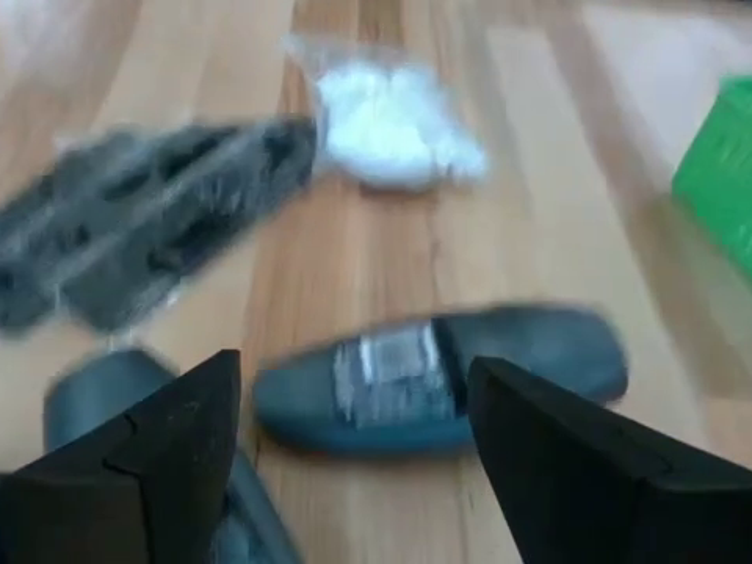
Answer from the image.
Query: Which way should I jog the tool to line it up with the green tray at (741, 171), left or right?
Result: Right, that's it.
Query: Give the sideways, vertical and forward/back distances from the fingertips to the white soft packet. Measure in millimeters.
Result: 32 mm to the right, 35 mm up and 149 mm forward, gripper frame.
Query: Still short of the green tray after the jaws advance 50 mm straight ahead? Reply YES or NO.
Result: YES
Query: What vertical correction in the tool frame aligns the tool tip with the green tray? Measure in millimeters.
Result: 24 mm up in the wrist view.
